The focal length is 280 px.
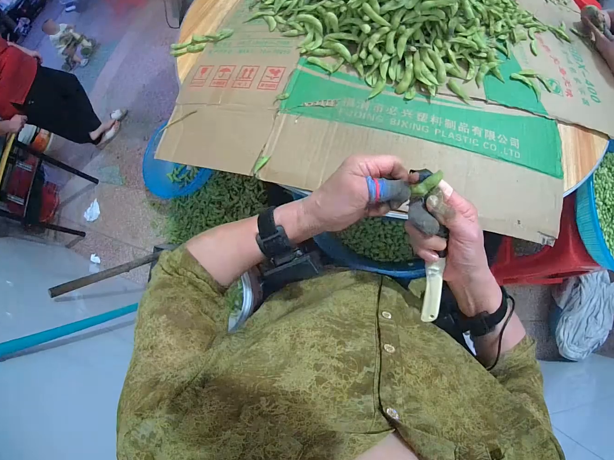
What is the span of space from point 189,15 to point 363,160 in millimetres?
647

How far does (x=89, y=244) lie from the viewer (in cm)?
137.5

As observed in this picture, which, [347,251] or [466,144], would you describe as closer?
[466,144]

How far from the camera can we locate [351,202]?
0.919 feet

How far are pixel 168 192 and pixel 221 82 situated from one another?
999 millimetres

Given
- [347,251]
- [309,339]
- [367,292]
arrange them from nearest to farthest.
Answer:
[309,339] → [367,292] → [347,251]

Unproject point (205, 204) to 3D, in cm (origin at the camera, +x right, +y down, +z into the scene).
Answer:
(-44.7, -10.6, 118.6)

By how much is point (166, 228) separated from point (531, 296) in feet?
5.585

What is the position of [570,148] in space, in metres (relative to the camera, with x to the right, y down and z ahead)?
(0.468, -0.140, 0.325)

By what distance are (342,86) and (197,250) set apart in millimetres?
330

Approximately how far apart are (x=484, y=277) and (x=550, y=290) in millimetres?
999

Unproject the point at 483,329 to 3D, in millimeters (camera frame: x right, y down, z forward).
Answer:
(220, 132, 294)

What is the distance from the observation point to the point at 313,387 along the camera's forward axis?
20.1 centimetres

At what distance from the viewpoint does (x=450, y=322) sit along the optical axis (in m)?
0.324

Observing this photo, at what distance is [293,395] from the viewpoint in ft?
0.628

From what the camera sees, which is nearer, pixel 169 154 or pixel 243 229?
pixel 243 229

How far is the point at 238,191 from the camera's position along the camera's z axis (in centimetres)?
116.7

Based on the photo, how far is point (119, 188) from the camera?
1371mm

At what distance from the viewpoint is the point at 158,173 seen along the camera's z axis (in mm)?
1306

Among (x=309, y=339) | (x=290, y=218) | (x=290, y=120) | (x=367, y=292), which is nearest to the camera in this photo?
(x=309, y=339)

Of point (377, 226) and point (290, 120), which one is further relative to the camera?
point (377, 226)

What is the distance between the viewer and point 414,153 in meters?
0.381

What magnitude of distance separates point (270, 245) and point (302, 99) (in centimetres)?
24.8
